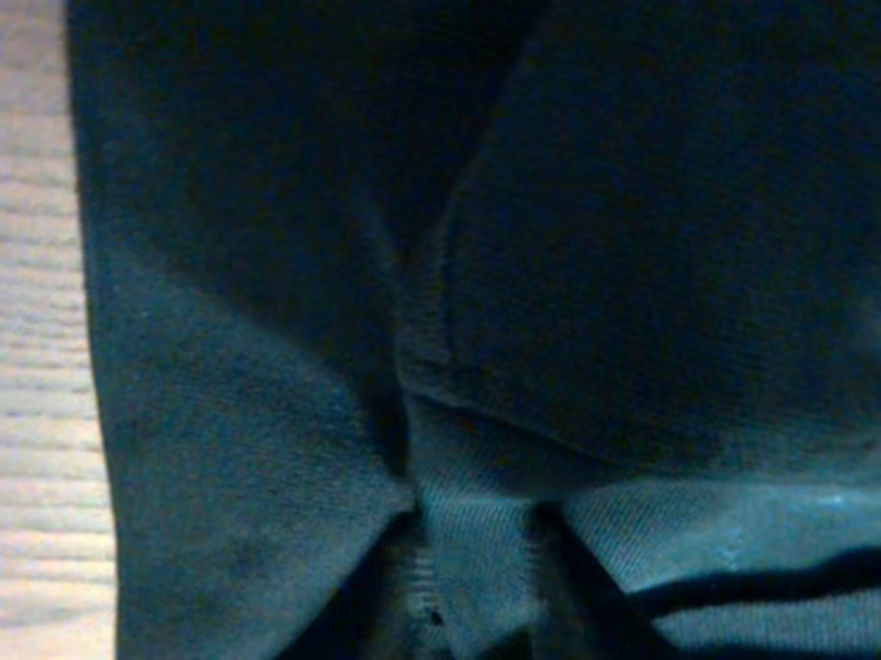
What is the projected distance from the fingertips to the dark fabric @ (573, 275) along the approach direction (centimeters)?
0.7 cm
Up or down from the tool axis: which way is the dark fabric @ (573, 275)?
Up
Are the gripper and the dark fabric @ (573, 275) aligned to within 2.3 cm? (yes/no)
No
